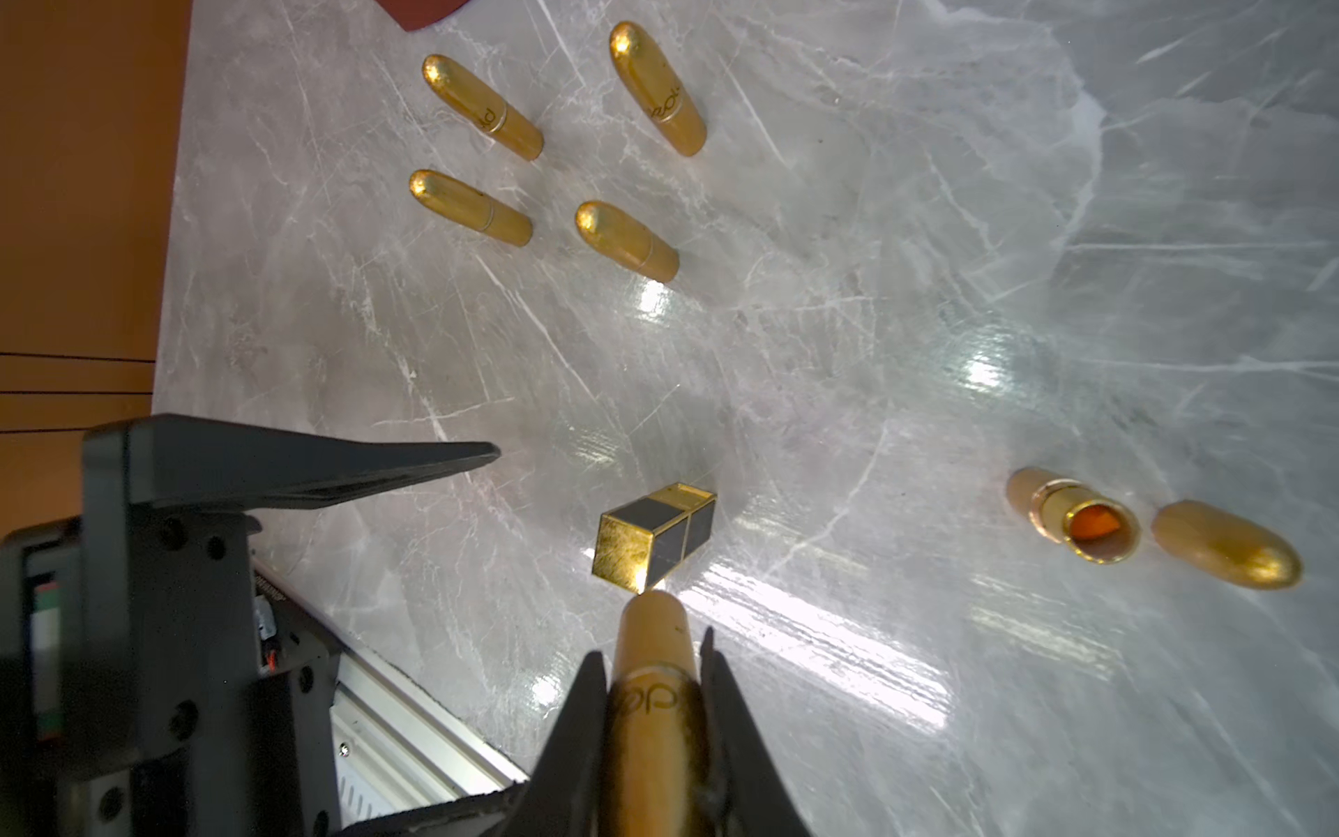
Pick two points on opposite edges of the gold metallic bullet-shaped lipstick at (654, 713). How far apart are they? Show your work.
True size ~ 1.6 cm
Edge pixels: (609, 713), (704, 713)
Apparent size = 704 - 609 = 95 px
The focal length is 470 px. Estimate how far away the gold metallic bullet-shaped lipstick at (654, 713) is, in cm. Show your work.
Depth = focal length * true size / apparent size = 470 * 1.6 / 95 = 7.9 cm
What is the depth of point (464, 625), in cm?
31.0
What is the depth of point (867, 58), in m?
0.204
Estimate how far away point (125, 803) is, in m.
0.106
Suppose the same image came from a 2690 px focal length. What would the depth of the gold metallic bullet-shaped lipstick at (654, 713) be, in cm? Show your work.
Depth = focal length * true size / apparent size = 2690 * 1.6 / 95 = 45.3 cm
